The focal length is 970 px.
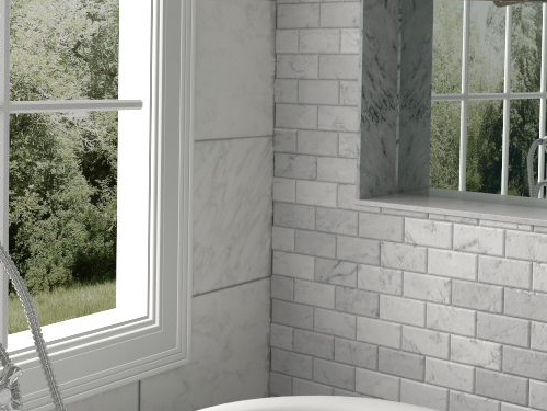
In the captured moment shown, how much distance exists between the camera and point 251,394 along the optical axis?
105 inches

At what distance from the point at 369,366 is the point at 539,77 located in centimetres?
84

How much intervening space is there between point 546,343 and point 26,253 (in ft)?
22.2

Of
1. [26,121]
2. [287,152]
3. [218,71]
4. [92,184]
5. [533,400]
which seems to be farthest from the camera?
[92,184]

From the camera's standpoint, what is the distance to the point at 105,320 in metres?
2.27

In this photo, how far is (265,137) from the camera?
2.61 metres

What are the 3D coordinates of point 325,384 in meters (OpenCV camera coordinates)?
(0.14, 0.47, 2.62)

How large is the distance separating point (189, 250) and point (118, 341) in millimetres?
293

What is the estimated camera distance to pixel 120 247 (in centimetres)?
236

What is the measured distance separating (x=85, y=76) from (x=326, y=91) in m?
6.54

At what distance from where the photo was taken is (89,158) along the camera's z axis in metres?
8.87

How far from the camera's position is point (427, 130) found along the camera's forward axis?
2557 millimetres

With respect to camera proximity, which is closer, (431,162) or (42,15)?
(431,162)

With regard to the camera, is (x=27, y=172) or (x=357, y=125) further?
(x=27, y=172)

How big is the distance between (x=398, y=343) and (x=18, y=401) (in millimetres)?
1072

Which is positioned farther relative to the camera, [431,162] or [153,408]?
[431,162]

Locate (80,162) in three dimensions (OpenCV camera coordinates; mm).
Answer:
(-1755, -389, 8795)

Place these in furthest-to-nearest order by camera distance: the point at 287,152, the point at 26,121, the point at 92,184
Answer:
the point at 92,184 → the point at 26,121 → the point at 287,152

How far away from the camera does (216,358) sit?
254 cm

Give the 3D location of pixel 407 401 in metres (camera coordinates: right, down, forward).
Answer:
(0.33, 0.48, 2.47)

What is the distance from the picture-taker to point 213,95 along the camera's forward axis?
2.42 metres

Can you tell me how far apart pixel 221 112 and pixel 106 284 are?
6.99 meters

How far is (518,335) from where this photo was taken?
2268 millimetres
